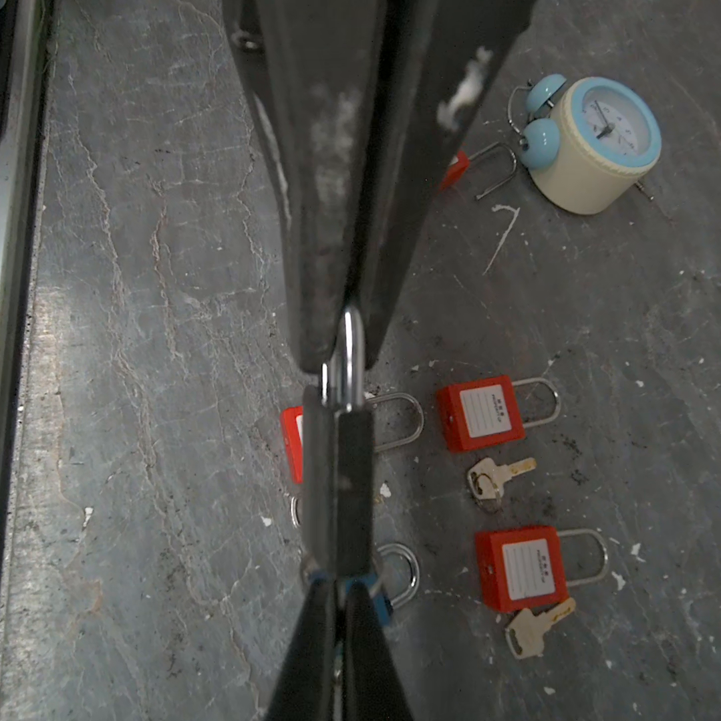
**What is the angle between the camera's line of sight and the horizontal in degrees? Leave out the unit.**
68

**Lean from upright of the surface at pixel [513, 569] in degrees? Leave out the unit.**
90

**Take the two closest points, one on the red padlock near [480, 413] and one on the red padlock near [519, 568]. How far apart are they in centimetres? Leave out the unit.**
4.5

